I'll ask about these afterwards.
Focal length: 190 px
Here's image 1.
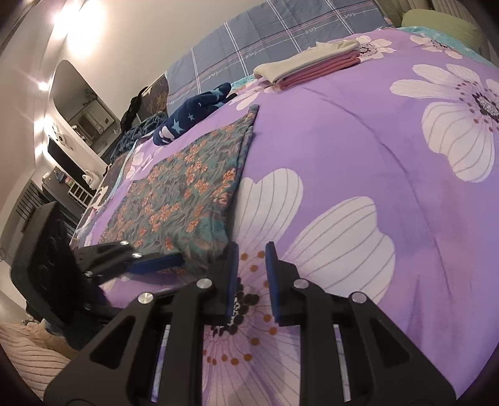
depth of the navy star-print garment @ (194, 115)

51.7 cm, roughly.

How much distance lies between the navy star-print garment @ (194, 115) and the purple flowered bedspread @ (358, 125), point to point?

Best guess: 49.0 cm.

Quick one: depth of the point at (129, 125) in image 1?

Close to 143.0 cm.

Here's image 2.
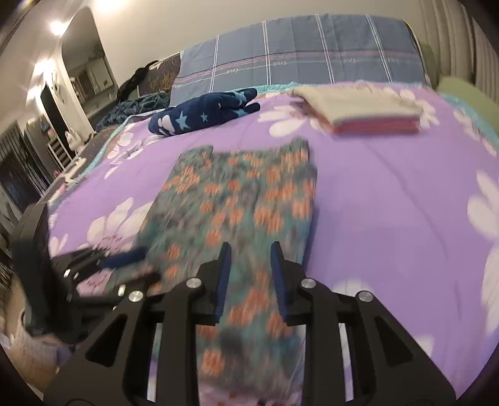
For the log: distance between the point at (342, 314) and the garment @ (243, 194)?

About 17.2 cm, straight-line.

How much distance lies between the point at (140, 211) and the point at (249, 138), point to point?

Just about 23.2 cm.

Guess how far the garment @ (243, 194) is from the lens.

22.0 cm or so.

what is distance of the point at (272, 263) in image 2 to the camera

It's 10.5 cm away.

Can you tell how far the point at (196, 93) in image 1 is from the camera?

I'd estimate 101.1 cm.

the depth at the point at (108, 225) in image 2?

It's roughly 28.0 cm from the lens.

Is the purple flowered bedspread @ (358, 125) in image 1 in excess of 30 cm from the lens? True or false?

False.

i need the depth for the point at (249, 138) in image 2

Depth: 33.7 cm.

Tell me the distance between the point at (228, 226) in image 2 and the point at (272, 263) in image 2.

About 8.9 cm, straight-line.

